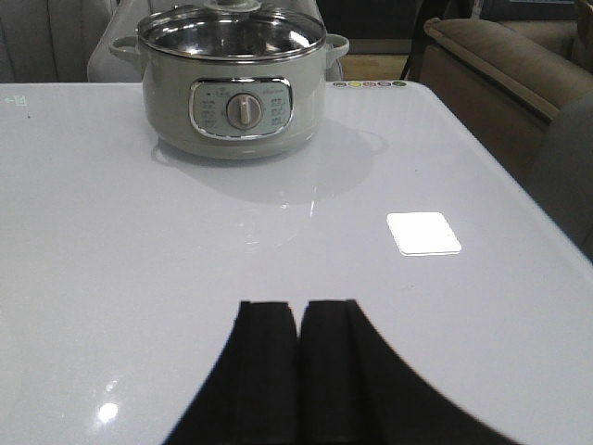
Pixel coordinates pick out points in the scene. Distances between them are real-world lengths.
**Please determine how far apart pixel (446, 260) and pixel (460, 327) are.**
8.6 cm.

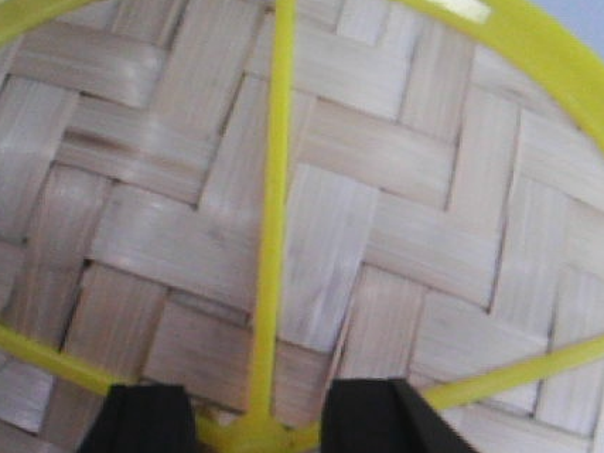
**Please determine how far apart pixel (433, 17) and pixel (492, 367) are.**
7.5 cm.

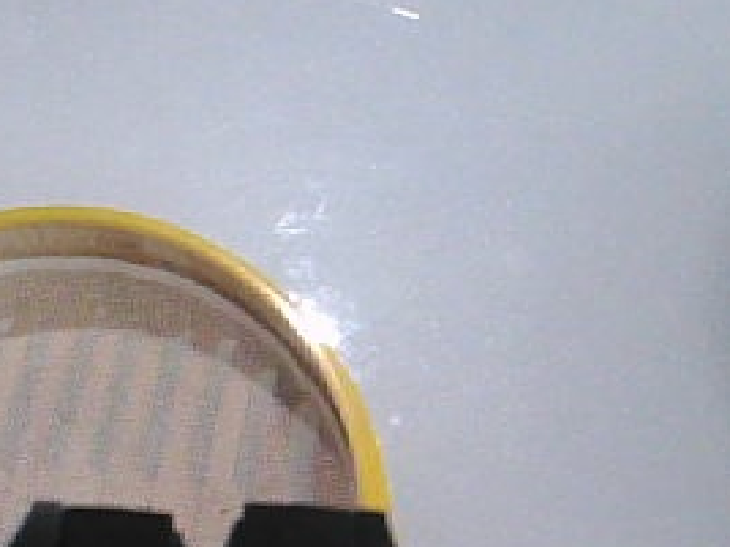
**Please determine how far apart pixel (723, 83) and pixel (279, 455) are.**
21.8 cm.

